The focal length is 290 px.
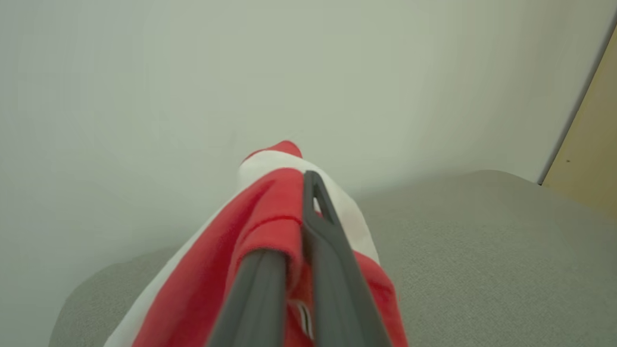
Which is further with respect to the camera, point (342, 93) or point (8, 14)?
point (342, 93)

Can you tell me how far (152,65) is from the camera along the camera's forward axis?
1.253 feet

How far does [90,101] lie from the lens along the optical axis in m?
0.374

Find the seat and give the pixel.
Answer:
[498,267]

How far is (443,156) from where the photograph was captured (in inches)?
27.50

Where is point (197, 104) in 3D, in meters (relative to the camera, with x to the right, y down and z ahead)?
(-0.166, -0.104, 0.434)

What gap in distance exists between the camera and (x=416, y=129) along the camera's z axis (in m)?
0.629

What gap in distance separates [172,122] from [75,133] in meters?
0.130

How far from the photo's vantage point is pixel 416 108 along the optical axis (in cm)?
60.1

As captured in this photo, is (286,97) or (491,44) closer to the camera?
(286,97)

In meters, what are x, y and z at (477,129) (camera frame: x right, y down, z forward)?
(0.382, -0.100, 0.696)

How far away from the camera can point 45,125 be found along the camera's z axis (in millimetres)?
362

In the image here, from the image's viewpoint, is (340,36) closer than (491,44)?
Yes

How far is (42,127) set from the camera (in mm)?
361

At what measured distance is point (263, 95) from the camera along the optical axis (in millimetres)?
467

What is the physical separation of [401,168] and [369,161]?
0.088m

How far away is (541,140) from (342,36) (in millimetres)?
705
